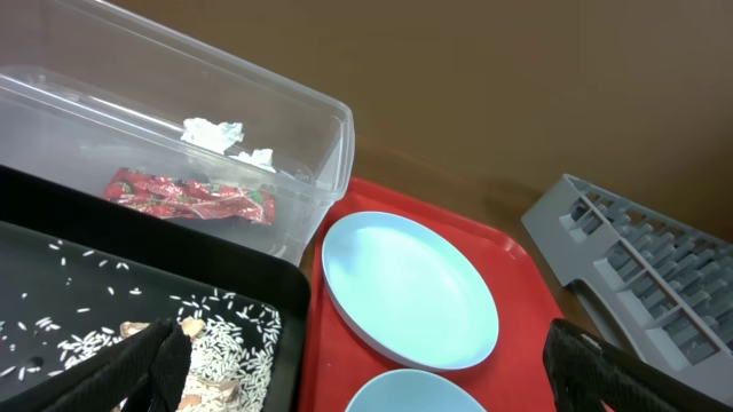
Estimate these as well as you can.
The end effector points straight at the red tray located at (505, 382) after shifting one hundred twenty-four millimetres to the right and two hundred twelve millimetres down.
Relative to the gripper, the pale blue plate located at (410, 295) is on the right.
